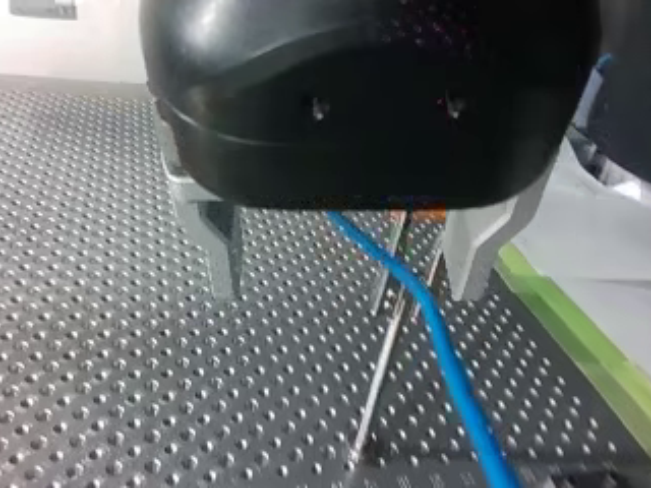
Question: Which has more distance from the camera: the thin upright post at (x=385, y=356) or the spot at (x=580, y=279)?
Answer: spot at (x=580, y=279)

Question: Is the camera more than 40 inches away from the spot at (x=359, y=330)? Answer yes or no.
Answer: no

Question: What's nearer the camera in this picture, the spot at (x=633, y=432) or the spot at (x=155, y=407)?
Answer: spot at (x=155, y=407)

